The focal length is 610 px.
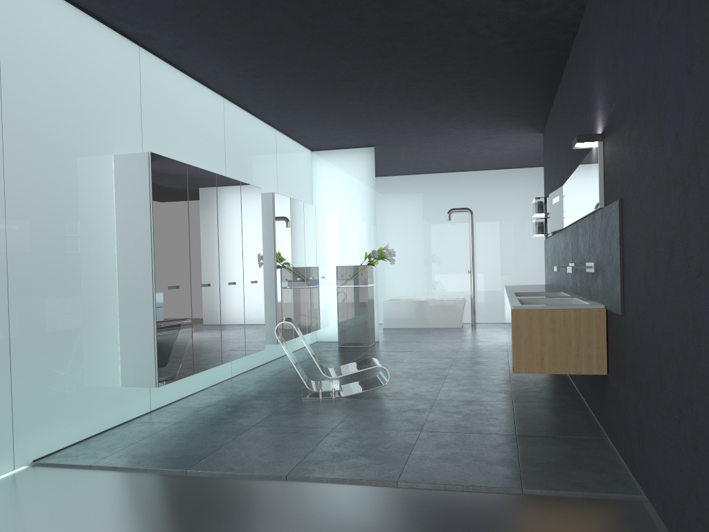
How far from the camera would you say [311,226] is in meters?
10.7

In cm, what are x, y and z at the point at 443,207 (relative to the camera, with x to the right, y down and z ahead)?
(223, -180, 1536)

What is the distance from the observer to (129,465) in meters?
4.59

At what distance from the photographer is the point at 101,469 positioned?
4583 mm

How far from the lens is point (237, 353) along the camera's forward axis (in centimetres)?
755

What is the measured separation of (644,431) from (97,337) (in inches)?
177

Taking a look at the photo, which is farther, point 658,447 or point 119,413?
point 119,413

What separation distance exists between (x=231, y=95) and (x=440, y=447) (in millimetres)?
5568

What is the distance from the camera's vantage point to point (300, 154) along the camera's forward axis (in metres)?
11.5

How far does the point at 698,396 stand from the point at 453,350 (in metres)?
7.75

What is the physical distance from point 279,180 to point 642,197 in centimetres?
737

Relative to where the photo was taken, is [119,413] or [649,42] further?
[119,413]

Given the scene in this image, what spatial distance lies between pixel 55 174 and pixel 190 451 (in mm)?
2526

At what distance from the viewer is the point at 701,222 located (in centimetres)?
260

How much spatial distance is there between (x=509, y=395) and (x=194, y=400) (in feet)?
11.5

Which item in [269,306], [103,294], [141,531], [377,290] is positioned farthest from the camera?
[377,290]

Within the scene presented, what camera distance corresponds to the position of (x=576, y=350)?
495 centimetres

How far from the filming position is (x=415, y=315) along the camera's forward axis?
47.2 feet

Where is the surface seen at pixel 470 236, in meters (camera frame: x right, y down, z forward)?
(2.74, -1.01, 14.48)

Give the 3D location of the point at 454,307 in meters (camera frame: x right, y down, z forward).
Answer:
(2.31, 0.66, 14.18)

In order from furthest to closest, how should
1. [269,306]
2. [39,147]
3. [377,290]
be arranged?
[377,290]
[269,306]
[39,147]

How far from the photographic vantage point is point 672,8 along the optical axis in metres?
2.94

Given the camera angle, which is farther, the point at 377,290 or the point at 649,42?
the point at 377,290
